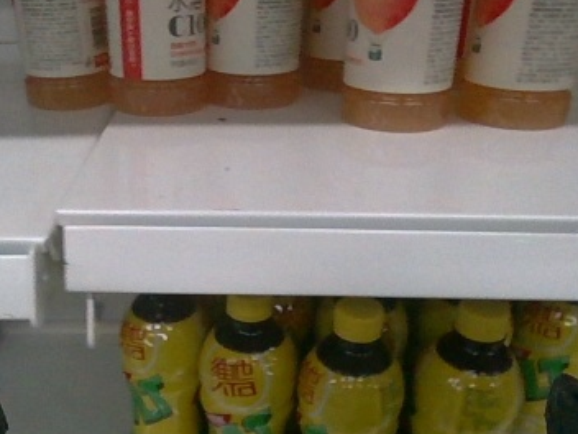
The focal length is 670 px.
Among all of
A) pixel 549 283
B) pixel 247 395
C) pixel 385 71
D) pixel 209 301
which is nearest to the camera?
pixel 549 283

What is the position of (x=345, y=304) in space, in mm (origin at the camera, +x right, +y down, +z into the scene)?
(33, 54, 407)

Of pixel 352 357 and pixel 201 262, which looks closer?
pixel 201 262

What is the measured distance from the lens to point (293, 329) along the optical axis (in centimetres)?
45.1

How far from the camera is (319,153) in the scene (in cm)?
35.7

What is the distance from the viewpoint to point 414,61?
375 mm

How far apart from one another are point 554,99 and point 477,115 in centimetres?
4.2

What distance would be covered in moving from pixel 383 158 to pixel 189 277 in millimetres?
128

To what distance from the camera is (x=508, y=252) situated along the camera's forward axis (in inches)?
11.52

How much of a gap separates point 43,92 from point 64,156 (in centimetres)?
9.9

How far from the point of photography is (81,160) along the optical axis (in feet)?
1.19

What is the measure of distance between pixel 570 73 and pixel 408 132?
0.317 ft

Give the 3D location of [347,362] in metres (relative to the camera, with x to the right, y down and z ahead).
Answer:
(0.035, 0.089, 0.403)

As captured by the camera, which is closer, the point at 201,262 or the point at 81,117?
the point at 201,262

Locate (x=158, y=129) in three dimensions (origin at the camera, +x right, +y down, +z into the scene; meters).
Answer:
(-0.078, -0.052, 0.390)

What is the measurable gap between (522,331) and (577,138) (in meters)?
0.17

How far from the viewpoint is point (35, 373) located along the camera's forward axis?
0.64 metres

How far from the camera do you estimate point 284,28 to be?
0.42 metres

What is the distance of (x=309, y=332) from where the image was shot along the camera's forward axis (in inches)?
18.10

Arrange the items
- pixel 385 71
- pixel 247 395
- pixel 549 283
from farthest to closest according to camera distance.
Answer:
pixel 247 395 > pixel 385 71 > pixel 549 283

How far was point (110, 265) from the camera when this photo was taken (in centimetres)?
28.1

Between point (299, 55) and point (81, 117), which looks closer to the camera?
point (81, 117)

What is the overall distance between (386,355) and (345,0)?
22.9 cm
